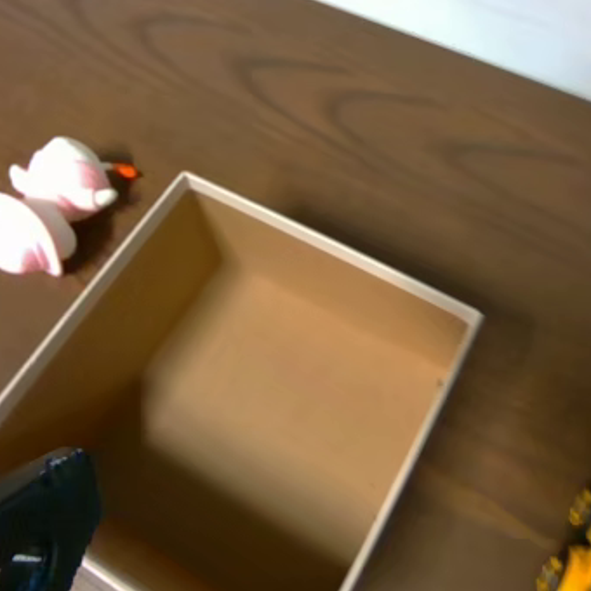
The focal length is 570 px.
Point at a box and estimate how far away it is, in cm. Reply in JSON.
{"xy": [242, 367], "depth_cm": 37.6}
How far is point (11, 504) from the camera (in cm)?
7.4
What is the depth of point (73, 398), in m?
0.316
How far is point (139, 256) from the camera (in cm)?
30.9
